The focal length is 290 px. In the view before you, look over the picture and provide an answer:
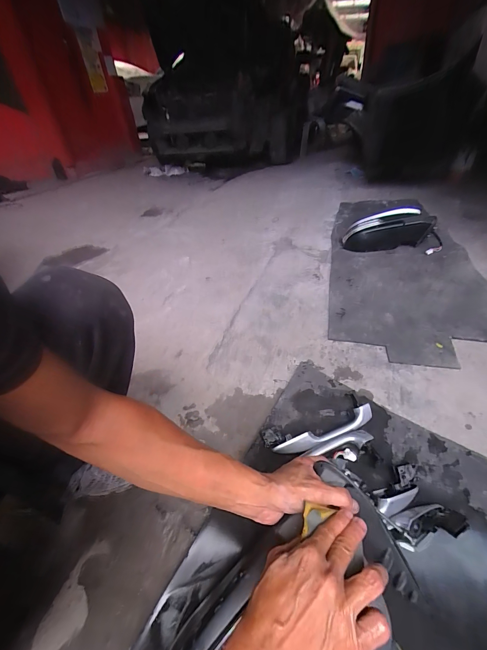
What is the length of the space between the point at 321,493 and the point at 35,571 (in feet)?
1.622

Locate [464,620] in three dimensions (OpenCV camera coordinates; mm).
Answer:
(287, 384, 374)

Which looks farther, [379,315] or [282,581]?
[379,315]

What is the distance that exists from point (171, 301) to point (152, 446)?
2.600ft

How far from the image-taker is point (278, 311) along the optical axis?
90.6cm

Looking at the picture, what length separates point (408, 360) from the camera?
0.708m

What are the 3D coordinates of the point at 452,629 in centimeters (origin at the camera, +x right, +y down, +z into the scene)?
(26.8, 38.9, 36.8)

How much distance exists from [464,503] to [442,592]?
0.140 meters

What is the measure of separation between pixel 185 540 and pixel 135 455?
9.05 inches

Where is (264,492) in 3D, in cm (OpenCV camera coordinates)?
(2.5, 19.8, 34.1)

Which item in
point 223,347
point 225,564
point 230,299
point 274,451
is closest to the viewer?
point 225,564

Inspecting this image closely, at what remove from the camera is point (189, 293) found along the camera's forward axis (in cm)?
113.4

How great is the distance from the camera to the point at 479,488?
484 millimetres

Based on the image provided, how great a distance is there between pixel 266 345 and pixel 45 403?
58.2 cm

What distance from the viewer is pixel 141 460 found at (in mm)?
323

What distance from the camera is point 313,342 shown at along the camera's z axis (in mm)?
784

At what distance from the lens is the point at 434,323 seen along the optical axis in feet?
2.650

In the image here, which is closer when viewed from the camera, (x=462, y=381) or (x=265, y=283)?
(x=462, y=381)

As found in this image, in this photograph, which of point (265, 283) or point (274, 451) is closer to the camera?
point (274, 451)

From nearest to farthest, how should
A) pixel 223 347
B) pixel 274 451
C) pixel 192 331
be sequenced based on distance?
1. pixel 274 451
2. pixel 223 347
3. pixel 192 331

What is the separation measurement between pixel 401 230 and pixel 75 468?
122.6 cm

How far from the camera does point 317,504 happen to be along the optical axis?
34.0cm

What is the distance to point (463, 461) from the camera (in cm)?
51.5
